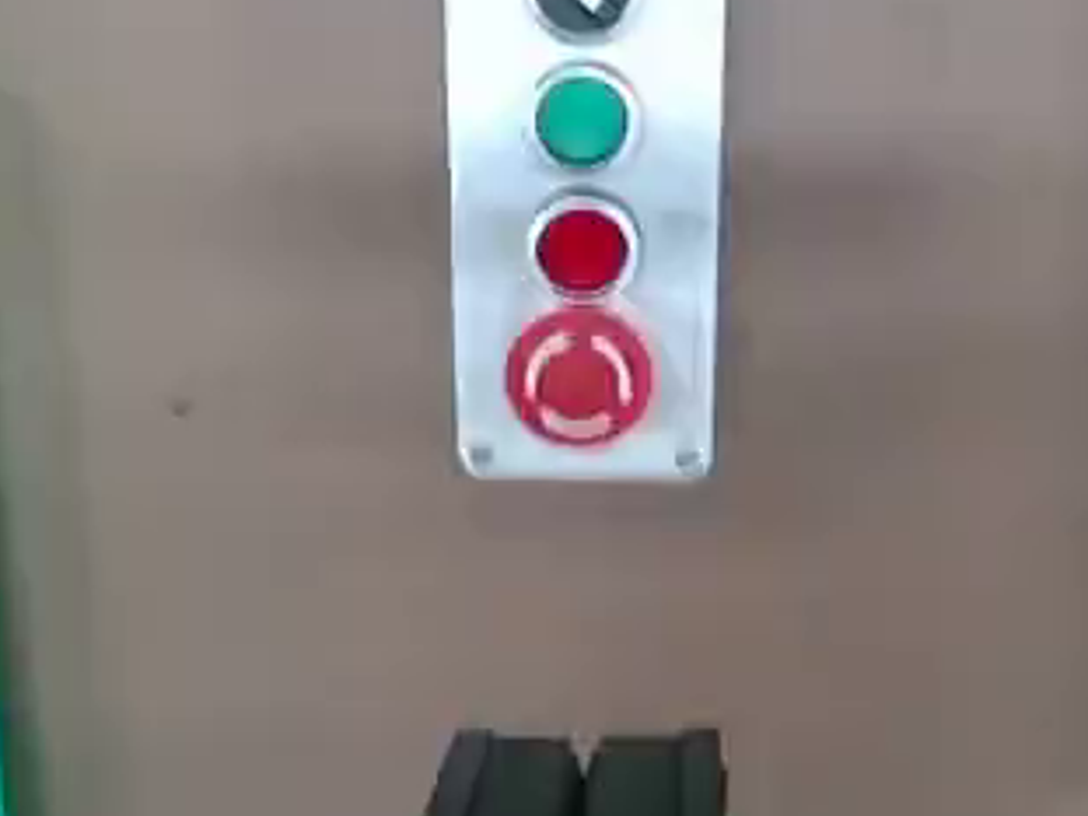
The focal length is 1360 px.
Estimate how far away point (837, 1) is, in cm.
40.7
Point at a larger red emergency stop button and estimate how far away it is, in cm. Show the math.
Position in the image: (578, 365)
Edge pixels: (509, 378), (652, 378)
Size in the image = 652 - 509 = 143 px
Real size ≈ 3.7 cm
Depth = focal length × real size / size in the image = 1360 × 3.7 / 143 = 35.2 cm
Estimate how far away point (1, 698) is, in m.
0.482
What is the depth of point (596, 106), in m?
0.338
